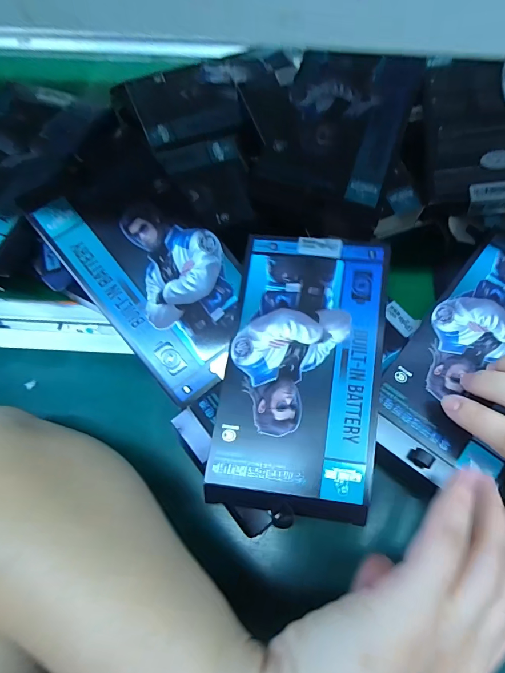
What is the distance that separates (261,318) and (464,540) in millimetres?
162

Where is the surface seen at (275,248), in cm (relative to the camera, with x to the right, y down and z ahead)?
(1.8, -5.5, 25.8)

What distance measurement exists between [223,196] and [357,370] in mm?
181

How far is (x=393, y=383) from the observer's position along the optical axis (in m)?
0.227

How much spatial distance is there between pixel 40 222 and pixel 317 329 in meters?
0.195

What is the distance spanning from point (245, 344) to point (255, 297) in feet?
0.105

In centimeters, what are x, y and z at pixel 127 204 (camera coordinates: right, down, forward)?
(-8.1, -8.6, 28.4)

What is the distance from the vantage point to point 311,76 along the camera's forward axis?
12.28 inches

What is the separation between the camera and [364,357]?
218 mm

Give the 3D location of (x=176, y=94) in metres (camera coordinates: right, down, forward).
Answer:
(-0.060, -0.204, 0.369)

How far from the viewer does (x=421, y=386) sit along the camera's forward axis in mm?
225

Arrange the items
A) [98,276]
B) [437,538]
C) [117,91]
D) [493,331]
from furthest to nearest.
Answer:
[117,91], [98,276], [493,331], [437,538]

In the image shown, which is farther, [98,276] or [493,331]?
[98,276]

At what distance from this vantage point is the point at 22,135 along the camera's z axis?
1.101 feet

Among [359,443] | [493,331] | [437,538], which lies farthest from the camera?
[493,331]

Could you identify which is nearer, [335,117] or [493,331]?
[493,331]

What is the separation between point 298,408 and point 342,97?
0.804ft

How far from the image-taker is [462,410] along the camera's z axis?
0.190m

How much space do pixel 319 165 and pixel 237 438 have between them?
20.3cm

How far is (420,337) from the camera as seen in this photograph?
237 millimetres

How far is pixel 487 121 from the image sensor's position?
11.25 inches

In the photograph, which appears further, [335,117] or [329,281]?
[335,117]

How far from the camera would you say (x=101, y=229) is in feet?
0.923
